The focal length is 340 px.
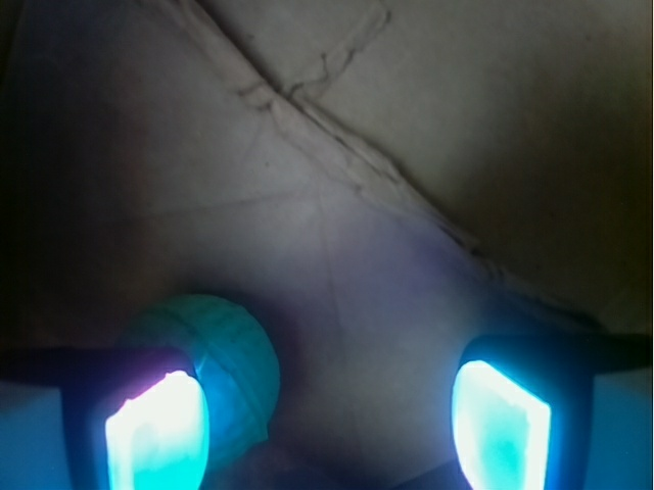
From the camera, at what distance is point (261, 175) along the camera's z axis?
0.084 m

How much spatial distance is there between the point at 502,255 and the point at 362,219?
3.6 cm

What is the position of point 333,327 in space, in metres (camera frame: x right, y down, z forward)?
(0.006, 0.021, 0.090)

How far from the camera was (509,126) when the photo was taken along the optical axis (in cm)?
7.5

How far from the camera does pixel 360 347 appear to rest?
0.091m

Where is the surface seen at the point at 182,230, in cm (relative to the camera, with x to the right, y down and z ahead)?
(-3.5, -0.5, 9.0)

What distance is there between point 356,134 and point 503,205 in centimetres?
3.9

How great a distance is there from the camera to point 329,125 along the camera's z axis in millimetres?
78

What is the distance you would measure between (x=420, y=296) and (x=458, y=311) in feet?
0.035

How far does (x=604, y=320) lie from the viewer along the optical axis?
0.268 feet

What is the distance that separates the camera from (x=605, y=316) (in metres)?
0.081

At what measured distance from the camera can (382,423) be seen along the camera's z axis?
0.311ft

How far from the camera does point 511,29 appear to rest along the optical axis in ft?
0.228

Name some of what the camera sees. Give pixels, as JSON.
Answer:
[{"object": "green ball", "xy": [233, 352]}]

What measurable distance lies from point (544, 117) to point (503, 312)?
0.158ft
